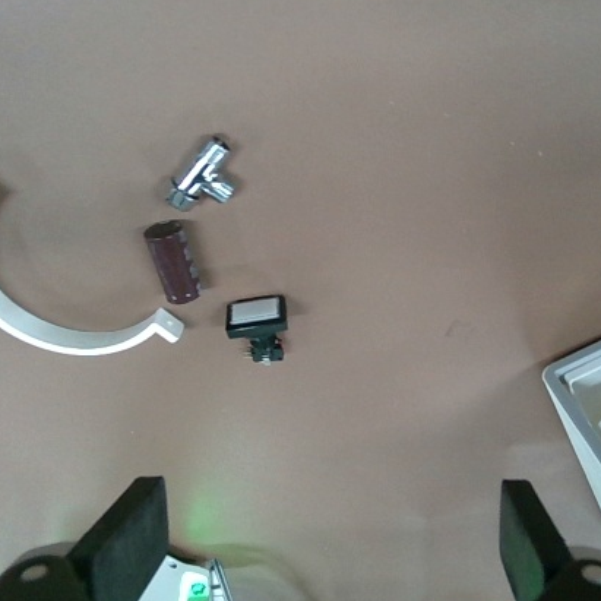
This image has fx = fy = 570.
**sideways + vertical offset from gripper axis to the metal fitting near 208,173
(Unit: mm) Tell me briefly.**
You'd move 106 mm to the left and 130 mm up.

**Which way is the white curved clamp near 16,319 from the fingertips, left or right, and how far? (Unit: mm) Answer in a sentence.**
The left/right displacement of the white curved clamp near 16,319 relative to the tool tip is 277 mm to the left.

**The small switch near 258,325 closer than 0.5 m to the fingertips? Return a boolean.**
true

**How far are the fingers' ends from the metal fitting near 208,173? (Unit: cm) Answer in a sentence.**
Measured from the fingertips, the metal fitting near 208,173 is 30.5 cm away.

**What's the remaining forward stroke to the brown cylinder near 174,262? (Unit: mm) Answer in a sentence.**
Projected onto the approach axis, the distance from the fingertips to the brown cylinder near 174,262 comes to 277 mm.

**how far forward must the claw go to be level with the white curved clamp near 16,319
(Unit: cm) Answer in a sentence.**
The along-axis distance from the fingertips to the white curved clamp near 16,319 works out to 29.6 cm.

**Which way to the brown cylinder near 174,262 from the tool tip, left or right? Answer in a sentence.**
To bring the tool in line with the brown cylinder near 174,262, nudge it left.

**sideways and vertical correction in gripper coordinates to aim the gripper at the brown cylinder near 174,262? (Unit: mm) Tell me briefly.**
You'd move 139 mm to the left and 65 mm up.

